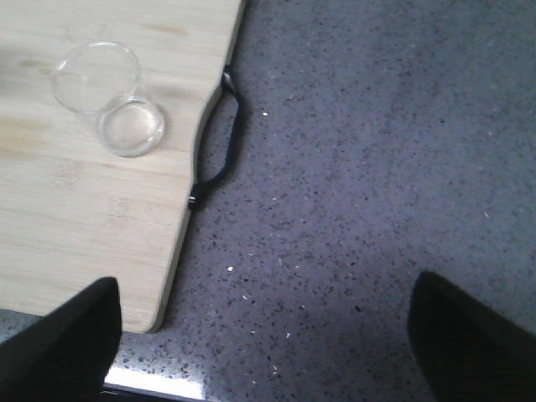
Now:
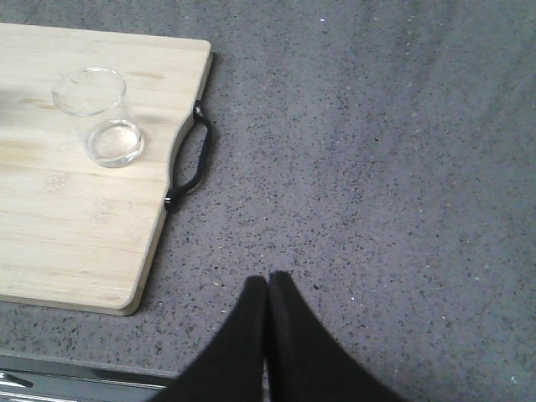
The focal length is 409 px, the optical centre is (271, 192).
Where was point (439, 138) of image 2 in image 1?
[520, 121]
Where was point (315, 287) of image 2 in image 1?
[357, 309]
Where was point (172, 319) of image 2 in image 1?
[198, 338]
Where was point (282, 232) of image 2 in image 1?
[321, 239]
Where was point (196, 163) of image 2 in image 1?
[224, 147]
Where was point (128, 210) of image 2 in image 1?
[148, 211]
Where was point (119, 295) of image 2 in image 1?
[140, 319]
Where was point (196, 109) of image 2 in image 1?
[225, 76]
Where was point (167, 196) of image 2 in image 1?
[191, 195]
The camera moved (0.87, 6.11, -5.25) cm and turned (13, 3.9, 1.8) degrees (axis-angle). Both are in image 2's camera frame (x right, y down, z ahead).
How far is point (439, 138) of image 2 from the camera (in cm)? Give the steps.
Same point in image 1: (520, 121)
Lens distortion: small
Without the rotation = (520, 121) rotated by (-13, -3.9, -1.8) degrees = (479, 208)
Parallax in y = 208 - 138 = 70 px
Pixels from centre = 208 - 192 = 16 px
Depth = (focal length * move down - pixels from centre * move ahead) / parallax = (409 * 6.11 - 16 * (-5.25)) / 70 = (2498.99 - (-84)) / 70 = 2582.99 / 70 = 36.9 cm
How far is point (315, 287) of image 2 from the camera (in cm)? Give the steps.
Same point in image 1: (357, 309)
Lens distortion: small
Without the rotation = (357, 309) rotated by (-13, -3.9, -1.8) degrees = (341, 413)
Parallax in y = 413 - 287 = 126 px
Pixels from centre = 413 - 192 = 221 px
Depth = (focal length * move down - pixels from centre * move ahead) / parallax = (409 * 6.11 - 221 * (-5.25)) / 126 = (2498.99 - (-1160.25)) / 126 = 3659.24 / 126 = 29.0 cm
